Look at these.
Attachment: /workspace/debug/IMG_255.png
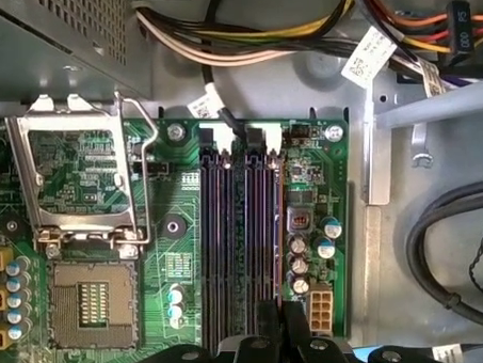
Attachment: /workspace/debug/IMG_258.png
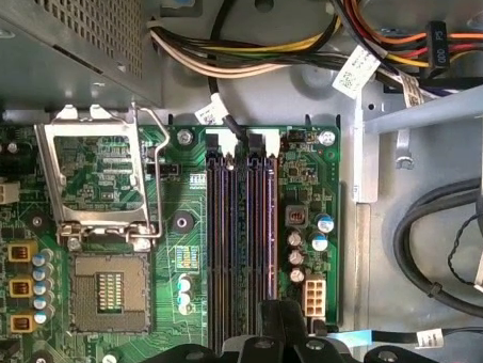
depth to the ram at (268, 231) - 0.207 m
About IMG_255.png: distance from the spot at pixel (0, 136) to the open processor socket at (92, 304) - 0.087 m
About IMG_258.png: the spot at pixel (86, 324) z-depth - 0.218 m
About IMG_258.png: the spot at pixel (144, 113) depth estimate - 0.204 m
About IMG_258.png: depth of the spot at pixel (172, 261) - 0.218 m
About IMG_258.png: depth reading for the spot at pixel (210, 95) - 0.221 m
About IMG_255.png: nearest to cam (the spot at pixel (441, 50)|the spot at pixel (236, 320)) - the spot at pixel (441, 50)
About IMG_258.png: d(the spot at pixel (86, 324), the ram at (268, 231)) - 0.106 m
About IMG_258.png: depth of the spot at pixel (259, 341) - 0.116 m
